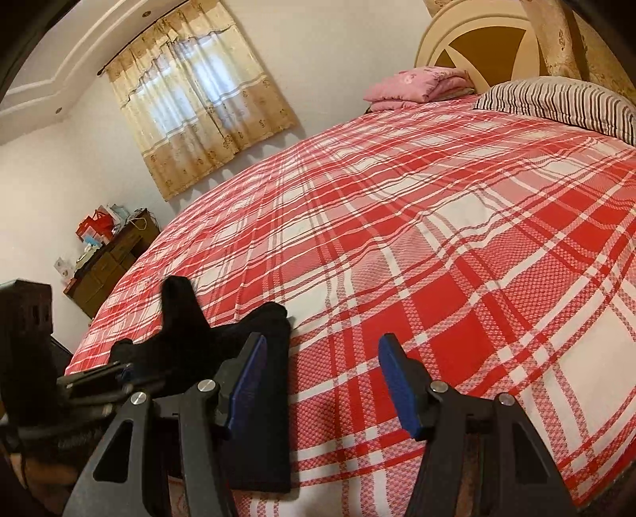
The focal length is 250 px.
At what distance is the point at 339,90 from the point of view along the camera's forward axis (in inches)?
70.22

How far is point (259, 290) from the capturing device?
0.26 meters

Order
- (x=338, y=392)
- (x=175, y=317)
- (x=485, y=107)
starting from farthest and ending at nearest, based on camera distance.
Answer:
1. (x=485, y=107)
2. (x=175, y=317)
3. (x=338, y=392)

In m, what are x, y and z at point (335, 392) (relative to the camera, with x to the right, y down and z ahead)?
(0.009, 0.072, 0.136)

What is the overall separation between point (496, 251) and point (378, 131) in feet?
2.33

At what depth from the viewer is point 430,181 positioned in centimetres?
29.0

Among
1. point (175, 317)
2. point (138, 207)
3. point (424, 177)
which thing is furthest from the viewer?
point (138, 207)

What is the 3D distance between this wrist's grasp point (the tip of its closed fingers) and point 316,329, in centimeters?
5.5

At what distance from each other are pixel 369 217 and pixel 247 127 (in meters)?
2.15

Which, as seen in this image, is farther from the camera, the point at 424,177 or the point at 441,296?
the point at 424,177

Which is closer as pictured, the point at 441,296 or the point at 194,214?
the point at 441,296

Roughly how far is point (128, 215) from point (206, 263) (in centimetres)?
268.1

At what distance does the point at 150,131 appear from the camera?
1.67m

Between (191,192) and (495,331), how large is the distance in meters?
2.66

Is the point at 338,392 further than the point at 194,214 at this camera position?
No

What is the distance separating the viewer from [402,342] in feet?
0.44

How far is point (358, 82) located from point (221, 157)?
1471mm

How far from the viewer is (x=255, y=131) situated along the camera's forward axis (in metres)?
1.90

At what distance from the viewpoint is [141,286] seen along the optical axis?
0.55 meters

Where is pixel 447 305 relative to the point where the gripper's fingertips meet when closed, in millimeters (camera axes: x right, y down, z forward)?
(75, -18, 3)

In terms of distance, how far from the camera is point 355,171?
44.8 cm

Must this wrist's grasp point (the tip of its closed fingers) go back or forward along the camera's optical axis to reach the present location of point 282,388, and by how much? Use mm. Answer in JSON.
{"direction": "forward", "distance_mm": 22}

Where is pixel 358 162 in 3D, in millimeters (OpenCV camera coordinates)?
(83, -240, 485)

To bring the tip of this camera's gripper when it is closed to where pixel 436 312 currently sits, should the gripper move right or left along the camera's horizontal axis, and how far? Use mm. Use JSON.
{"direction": "right", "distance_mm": 68}

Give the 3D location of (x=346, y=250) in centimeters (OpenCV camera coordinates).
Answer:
(2.6, -2.4, 24.5)

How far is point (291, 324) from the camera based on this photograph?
202mm

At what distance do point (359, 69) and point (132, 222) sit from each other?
2.66m
